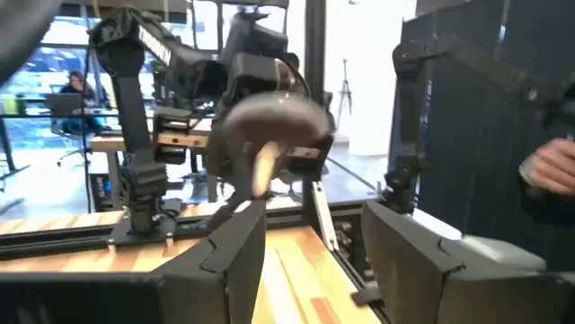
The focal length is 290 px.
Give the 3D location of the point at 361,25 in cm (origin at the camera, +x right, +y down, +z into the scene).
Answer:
(97.4, -187.6, 390.9)

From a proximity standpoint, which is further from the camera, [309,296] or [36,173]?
[36,173]

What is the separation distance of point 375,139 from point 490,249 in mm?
3560

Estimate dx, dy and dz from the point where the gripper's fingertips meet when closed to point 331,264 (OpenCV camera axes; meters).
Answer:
(0.069, 0.166, 0.434)

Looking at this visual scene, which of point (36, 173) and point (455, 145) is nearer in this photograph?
point (455, 145)

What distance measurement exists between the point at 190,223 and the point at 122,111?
0.269 meters

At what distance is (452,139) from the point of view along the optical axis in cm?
233.0

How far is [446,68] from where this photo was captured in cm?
228.3

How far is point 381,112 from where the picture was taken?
3.888 meters

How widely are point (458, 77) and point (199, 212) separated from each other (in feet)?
7.373

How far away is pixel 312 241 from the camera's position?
620 millimetres

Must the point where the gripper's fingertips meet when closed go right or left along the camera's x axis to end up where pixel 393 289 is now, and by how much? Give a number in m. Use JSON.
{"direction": "right", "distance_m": 0.019}

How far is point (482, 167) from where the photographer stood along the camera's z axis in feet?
6.875

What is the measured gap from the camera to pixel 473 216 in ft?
7.300

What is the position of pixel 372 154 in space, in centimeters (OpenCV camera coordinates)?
(118.5, -15.0, 416.2)

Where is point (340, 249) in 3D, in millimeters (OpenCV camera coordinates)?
(104, 171, 588)

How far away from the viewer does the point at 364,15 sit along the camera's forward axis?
12.564 feet

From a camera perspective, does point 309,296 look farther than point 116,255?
No

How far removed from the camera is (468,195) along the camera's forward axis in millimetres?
2246

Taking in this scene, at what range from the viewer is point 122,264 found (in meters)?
0.535

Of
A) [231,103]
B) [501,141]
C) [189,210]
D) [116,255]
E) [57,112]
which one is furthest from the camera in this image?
[57,112]

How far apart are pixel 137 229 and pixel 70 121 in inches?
156.26

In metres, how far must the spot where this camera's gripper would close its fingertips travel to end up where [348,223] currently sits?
0.633

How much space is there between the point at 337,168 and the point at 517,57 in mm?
2477

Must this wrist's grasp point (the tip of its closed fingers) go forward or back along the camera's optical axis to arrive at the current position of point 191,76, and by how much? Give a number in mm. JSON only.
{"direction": "forward", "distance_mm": 229}

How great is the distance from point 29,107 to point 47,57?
2.401 feet

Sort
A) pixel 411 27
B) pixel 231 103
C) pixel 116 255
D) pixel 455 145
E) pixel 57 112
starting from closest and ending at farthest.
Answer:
1. pixel 231 103
2. pixel 116 255
3. pixel 455 145
4. pixel 411 27
5. pixel 57 112
